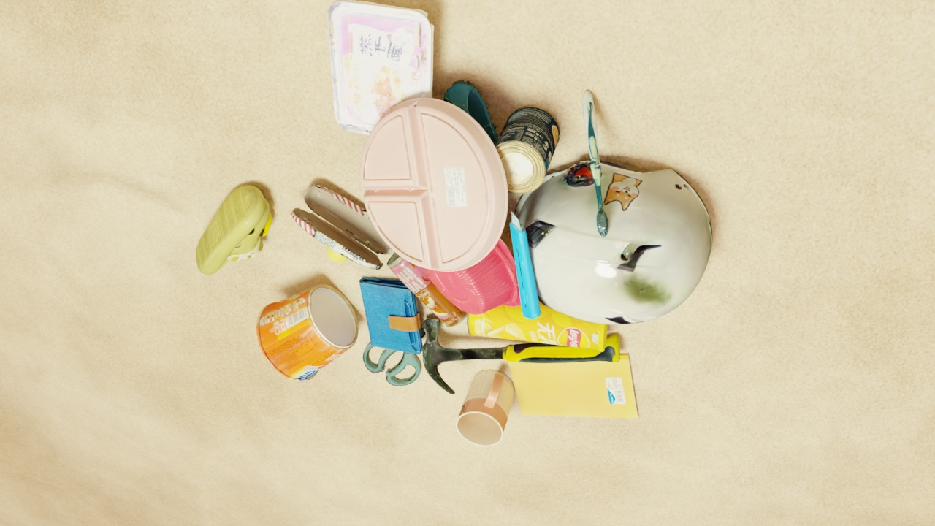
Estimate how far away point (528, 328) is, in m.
1.008
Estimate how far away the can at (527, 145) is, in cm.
85.7
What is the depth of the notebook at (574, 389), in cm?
114.7
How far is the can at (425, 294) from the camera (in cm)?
106.8
